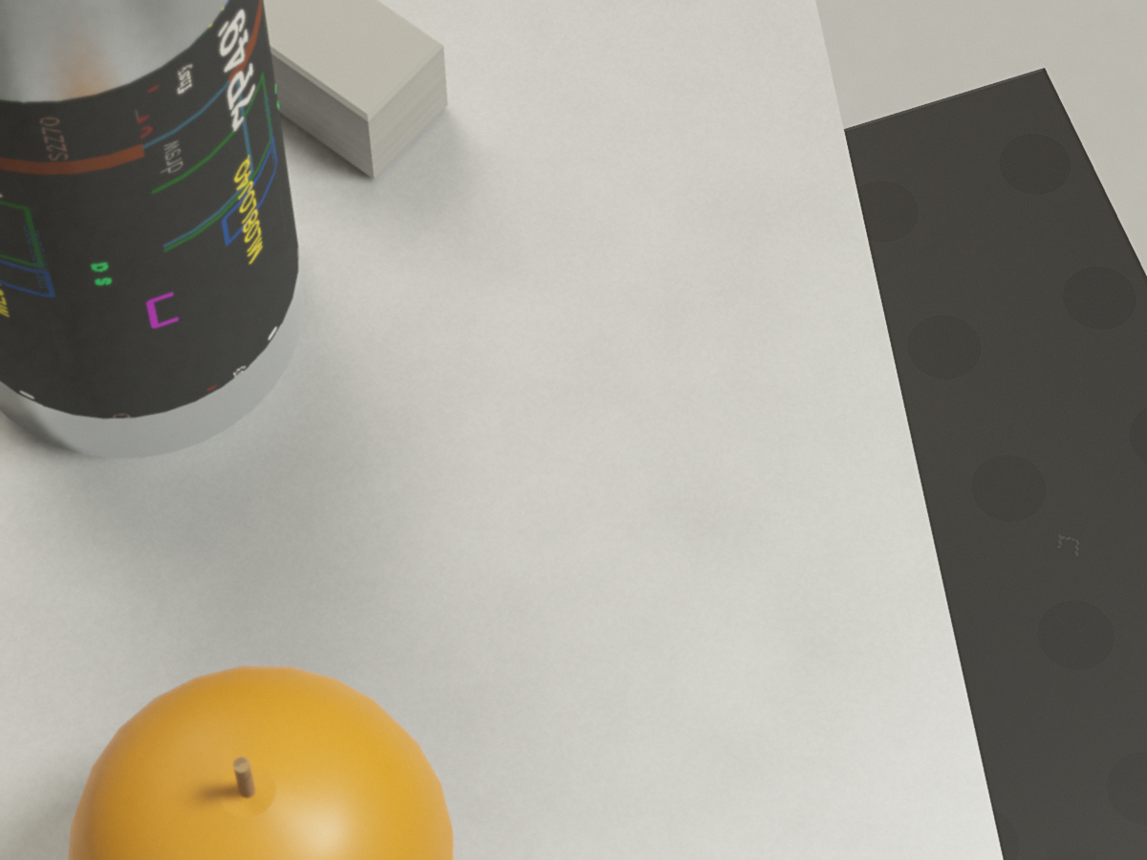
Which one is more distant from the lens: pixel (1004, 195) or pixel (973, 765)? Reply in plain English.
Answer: Of the pair pixel (1004, 195) and pixel (973, 765), the one farther out is pixel (1004, 195).
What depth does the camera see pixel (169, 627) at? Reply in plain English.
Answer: The depth of pixel (169, 627) is 25.4 inches.
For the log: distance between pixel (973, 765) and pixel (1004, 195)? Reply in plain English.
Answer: Going straight from pixel (973, 765) to pixel (1004, 195) covers 15.8 inches.
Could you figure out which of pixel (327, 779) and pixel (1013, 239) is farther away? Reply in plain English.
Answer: Comparing how far pixel (327, 779) and pixel (1013, 239) are from the camera, the farther is pixel (1013, 239).
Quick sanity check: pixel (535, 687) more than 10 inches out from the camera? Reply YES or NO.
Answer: YES
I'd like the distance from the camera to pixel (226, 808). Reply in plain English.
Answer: Pixel (226, 808) appears at a camera distance of 22.4 inches.
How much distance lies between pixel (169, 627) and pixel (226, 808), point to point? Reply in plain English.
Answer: From pixel (169, 627) to pixel (226, 808) it is 3.2 inches.
